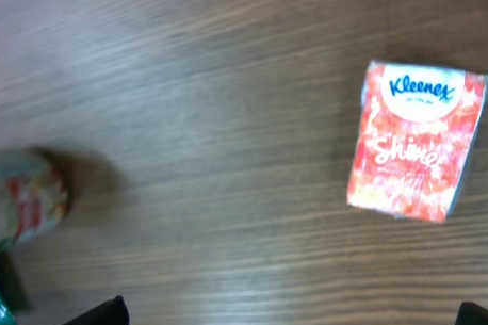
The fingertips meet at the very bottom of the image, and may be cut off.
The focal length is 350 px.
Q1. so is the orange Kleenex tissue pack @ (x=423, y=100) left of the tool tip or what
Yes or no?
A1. no

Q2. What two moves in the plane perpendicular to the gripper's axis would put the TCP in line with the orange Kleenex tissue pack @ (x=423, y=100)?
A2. It's 6.1 centimeters right and 4.3 centimeters up in the gripper's frame.

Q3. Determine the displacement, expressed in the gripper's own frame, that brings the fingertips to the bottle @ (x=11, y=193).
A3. Measured from the fingertips in gripper coordinates, the bottle @ (x=11, y=193) lies 18.1 centimeters left, 2.2 centimeters down and 12.7 centimeters forward.

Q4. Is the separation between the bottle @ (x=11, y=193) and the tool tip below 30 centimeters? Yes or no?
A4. yes

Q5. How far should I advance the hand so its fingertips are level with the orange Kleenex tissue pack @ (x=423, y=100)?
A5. Roughly 9.2 centimeters ahead of the tips.

